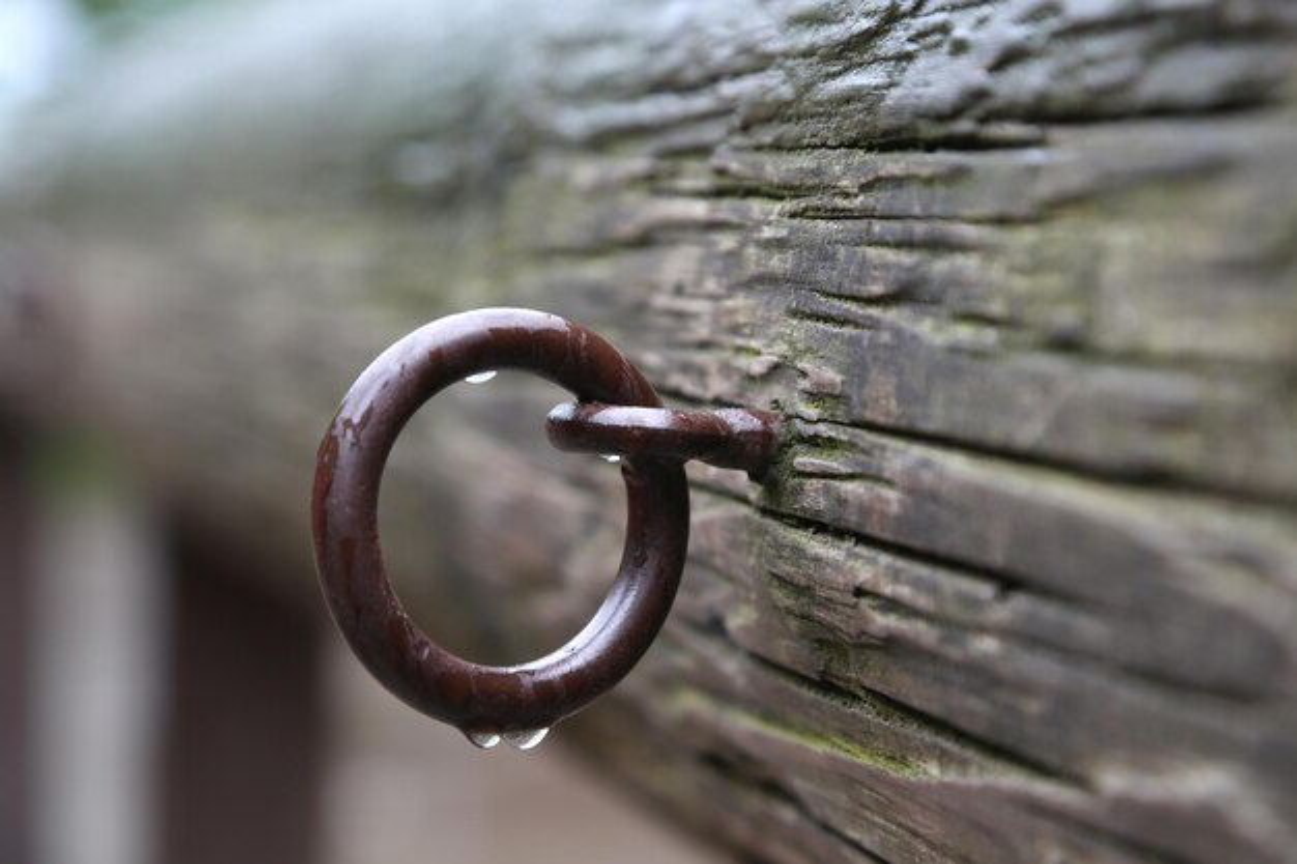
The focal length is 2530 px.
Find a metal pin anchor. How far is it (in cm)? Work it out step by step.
Position in the image: (568, 425)
Edges: (373, 674), (643, 380)
Apparent size = √((643 - 373)² + (674 - 380)²) = 399 px
Actual size ≈ 4.7 cm
Depth = focal length · actual size / apparent size = 2530 · 4.7 / 399 = 29.8 cm
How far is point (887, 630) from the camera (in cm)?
30.0
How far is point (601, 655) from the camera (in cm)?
30.3
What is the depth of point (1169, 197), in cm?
25.3
